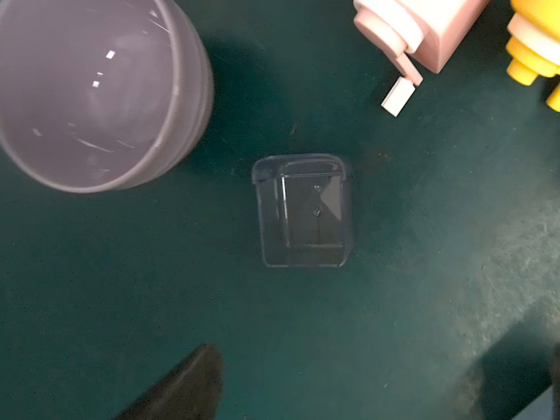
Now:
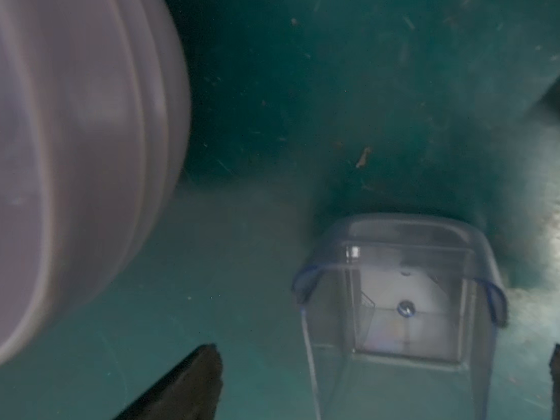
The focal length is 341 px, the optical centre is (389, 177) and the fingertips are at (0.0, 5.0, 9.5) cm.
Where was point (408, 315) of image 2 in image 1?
[318, 215]
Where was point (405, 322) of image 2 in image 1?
[317, 219]
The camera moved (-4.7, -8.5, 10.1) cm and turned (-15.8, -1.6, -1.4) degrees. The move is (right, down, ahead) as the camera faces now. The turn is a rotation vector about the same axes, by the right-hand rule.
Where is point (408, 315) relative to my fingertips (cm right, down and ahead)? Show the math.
In image 1: (318, 215)
Lens distortion: small
Without the rotation = (318, 215) rotated by (15.8, 1.6, 1.4) degrees = (328, 119)
Disparity in y = 119 - 315 = -196 px
Pixels from centre = 119 - 177 = -58 px
Depth = (focal length * move down - pixels from centre * move ahead) / disparity = (341 * (-8.5) - (-58) * 10.1) / (-196) = (-2898.5 - (-585.8)) / (-196) = -2312.7 / (-196) = 11.8 cm
Right of the camera ~ 0.7 cm
Down from the camera ~ 4.5 cm
From the fingertips = (right, down, depth) - fingertips = (0.7, 4.5, 11.8) - (0.0, 5.0, 9.5) = (0.7, -0.5, 2.3) cm
Is that point where the fingertips would close? no
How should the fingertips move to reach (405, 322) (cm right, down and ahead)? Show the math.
In image 1: (317, 219)
Lens distortion: small
Without the rotation = (317, 219) rotated by (15.8, 1.6, 1.4) degrees = (327, 123)
Disparity in y = 123 - 322 = -199 px
Pixels from centre = 123 - 177 = -54 px
Depth = (focal length * move down - pixels from centre * move ahead) / disparity = (341 * (-8.5) - (-54) * 10.1) / (-199) = (-2898.5 - (-545.4)) / (-199) = -2353.1 / (-199) = 11.8 cm
Right of the camera ~ 0.6 cm
Down from the camera ~ 4.8 cm
From the fingertips = (right, down, depth) - fingertips = (0.6, 4.8, 11.8) - (0.0, 5.0, 9.5) = (0.6, -0.2, 2.3) cm
Is that point where the fingertips would close? no
